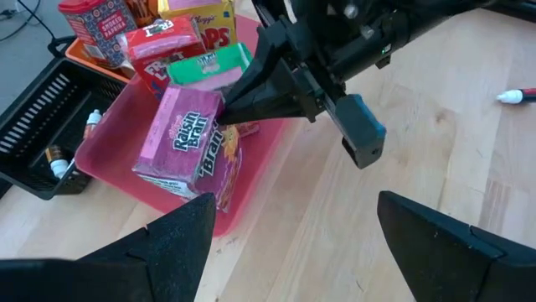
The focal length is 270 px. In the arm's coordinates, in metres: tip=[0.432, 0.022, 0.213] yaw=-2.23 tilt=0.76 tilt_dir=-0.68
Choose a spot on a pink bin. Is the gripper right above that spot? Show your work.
Pink bin: at (117, 168)
Going straight down, the gripper lands at: (276, 247)
Offset right in the image: about -0.198 m
Offset up in the image: about 0.093 m
Image right, in the arm's axes = (cos(yaw), sin(yaw)) = (cos(-2.23), sin(-2.23)) = (-0.612, -0.790)
Image up, in the arm's axes = (-sin(yaw), cos(yaw)) = (0.790, -0.612)
Move = offset right * image right + offset up * image up = -0.198 * (-0.612, -0.790) + 0.093 * (0.790, -0.612) = (0.195, 0.100) m
Goal = tip + move = (0.432, 0.022) + (0.195, 0.100) = (0.627, 0.122) m
Distance to move = sqrt(0.195^2 + 0.100^2) = 0.219 m
Lined up (within 0.02 m)? 0.219 >= 0.02, so no
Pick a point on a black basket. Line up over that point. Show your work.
Black basket: at (42, 109)
Going straight down, the gripper lands at: (276, 247)
Offset right in the image: about -0.295 m
Offset up in the image: about 0.161 m
Image right, in the arm's axes = (cos(yaw), sin(yaw)) = (cos(-2.23), sin(-2.23)) = (-0.612, -0.790)
Image up, in the arm's axes = (-sin(yaw), cos(yaw)) = (0.790, -0.612)
Move = offset right * image right + offset up * image up = -0.295 * (-0.612, -0.790) + 0.161 * (0.790, -0.612) = (0.308, 0.135) m
Goal = tip + move = (0.432, 0.022) + (0.308, 0.135) = (0.740, 0.157) m
Distance to move = sqrt(0.308^2 + 0.135^2) = 0.336 m
Lined up already (within 0.02 m)? 0.336 >= 0.02, so no
